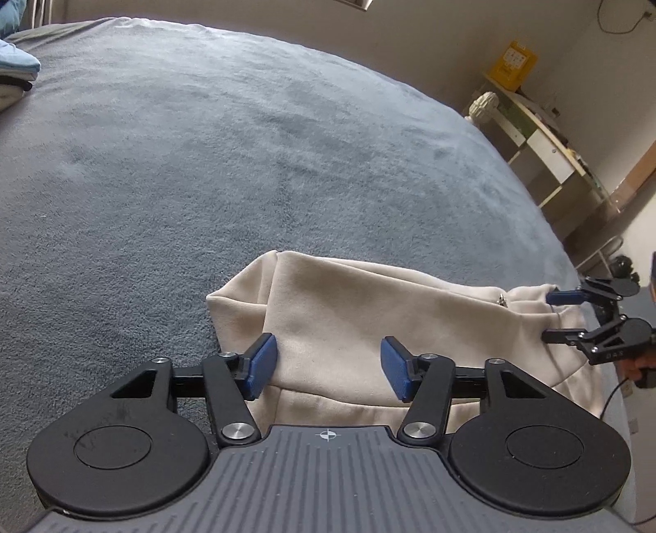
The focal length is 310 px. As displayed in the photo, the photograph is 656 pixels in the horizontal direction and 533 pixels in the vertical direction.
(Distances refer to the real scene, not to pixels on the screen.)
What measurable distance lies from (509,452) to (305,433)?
4.5 cm

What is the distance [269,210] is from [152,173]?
11.4cm

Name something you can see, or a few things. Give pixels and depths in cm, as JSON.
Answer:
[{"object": "grey-blue bed", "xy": [246, 144], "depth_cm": 30.5}, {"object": "cream garment", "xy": [369, 312], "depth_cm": 19.3}]

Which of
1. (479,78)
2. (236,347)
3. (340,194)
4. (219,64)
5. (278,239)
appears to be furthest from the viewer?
(479,78)

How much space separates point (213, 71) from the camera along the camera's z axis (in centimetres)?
37.7

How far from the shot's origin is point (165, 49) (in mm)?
373

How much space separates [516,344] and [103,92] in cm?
54.4

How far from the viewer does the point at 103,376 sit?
0.448 feet

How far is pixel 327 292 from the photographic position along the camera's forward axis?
0.19 metres

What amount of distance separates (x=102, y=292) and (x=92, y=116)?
0.754ft

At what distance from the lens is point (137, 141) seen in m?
0.24

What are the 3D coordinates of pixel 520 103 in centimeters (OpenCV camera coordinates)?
(90.5, -78.8, 108.7)

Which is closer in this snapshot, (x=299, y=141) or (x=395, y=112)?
(x=299, y=141)

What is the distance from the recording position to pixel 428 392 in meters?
0.08

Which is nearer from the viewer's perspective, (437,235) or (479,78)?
(437,235)

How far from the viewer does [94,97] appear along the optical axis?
0.814ft

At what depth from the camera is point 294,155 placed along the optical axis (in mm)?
328

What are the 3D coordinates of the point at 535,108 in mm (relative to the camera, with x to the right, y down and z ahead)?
(1033, -810, 1119)
